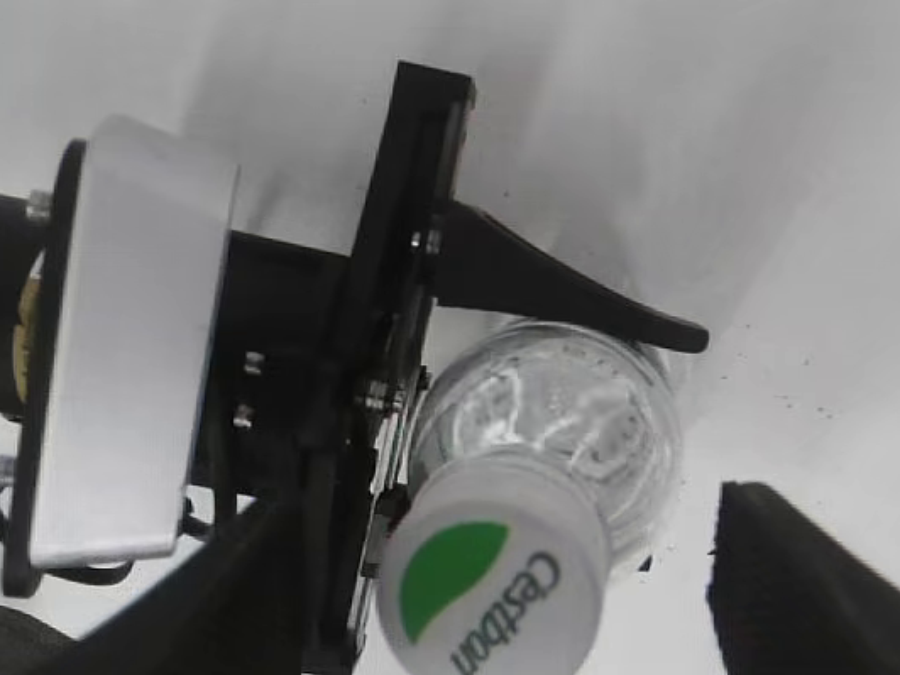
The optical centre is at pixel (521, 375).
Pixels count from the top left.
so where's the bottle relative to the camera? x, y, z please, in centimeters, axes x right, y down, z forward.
(0.6, 1.9, 11.1)
